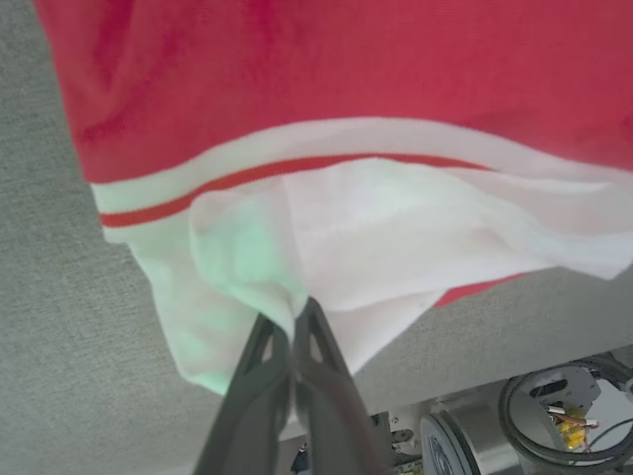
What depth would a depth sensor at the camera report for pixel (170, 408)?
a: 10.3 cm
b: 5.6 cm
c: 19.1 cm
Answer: c
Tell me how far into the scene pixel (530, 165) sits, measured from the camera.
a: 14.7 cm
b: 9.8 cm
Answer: a
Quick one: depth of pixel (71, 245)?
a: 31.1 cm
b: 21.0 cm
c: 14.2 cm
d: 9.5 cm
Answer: c
